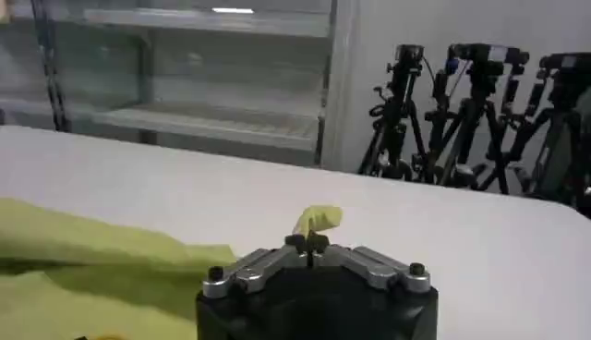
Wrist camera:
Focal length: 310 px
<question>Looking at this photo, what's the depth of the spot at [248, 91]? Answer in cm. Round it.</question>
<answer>139cm</answer>
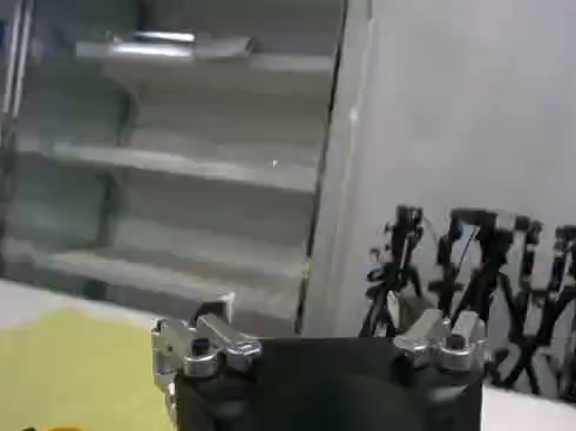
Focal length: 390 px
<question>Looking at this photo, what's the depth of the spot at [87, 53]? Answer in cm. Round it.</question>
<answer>135cm</answer>
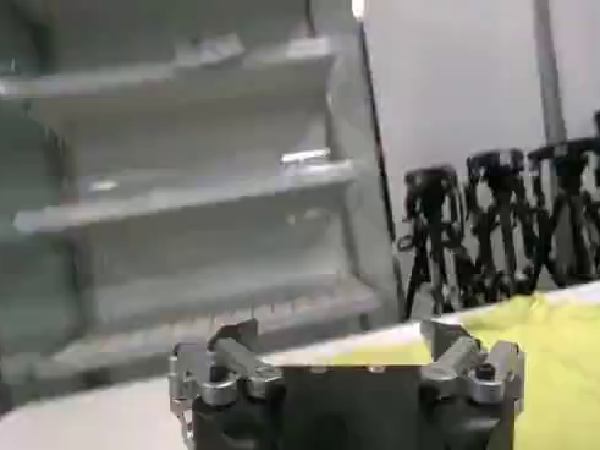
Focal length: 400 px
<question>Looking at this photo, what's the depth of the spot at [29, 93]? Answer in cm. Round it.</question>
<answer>99cm</answer>
